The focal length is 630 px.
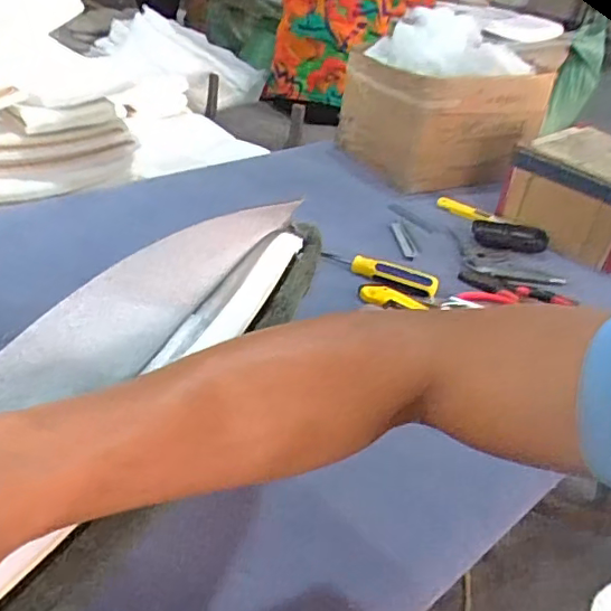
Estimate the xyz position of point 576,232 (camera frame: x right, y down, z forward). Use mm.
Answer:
(392, -106, 913)

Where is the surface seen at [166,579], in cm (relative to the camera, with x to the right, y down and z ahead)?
(-9.7, 19.0, 43.9)

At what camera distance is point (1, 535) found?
0.785ft

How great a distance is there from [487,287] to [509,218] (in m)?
0.194

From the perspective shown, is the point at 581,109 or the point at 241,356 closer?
the point at 241,356

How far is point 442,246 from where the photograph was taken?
911mm

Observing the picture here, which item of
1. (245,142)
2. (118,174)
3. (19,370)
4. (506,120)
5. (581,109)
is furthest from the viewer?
(581,109)

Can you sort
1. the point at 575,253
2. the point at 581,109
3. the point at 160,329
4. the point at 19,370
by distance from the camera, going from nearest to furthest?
the point at 19,370 → the point at 160,329 → the point at 575,253 → the point at 581,109

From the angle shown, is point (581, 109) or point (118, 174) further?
point (581, 109)

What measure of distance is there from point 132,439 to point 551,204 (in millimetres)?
812

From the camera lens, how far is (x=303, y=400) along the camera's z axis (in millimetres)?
316

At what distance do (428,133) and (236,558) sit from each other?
74.9 centimetres

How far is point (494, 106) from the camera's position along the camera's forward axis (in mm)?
1014

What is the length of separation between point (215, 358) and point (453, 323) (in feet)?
0.444

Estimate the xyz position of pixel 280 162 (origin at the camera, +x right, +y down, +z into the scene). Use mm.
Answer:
(-45, -257, 1138)

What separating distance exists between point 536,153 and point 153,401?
772mm

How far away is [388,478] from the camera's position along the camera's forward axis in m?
0.530

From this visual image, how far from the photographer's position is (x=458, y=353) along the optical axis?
0.338 metres

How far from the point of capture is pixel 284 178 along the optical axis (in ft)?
3.588

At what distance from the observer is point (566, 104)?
2.570 metres

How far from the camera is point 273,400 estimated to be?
12.15 inches

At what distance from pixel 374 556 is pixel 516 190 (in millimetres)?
648

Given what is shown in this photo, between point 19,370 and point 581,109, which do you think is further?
point 581,109
